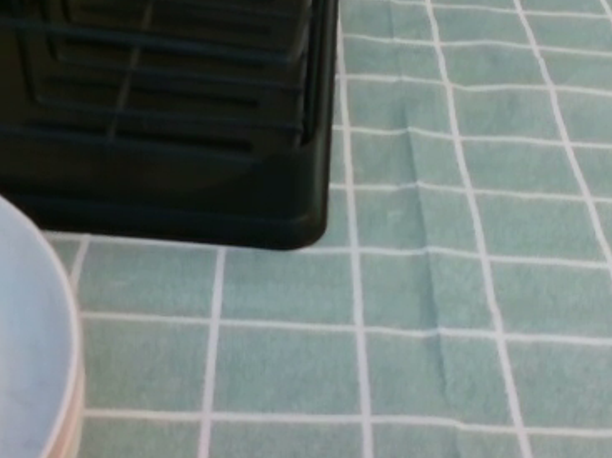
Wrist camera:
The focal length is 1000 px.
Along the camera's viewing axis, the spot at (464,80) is 481 millimeters out.
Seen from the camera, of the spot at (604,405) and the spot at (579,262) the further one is the spot at (579,262).
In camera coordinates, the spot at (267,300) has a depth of 349 millimeters.
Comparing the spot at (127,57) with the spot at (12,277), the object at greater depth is the spot at (127,57).
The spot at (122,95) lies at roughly 417 millimeters from the camera.
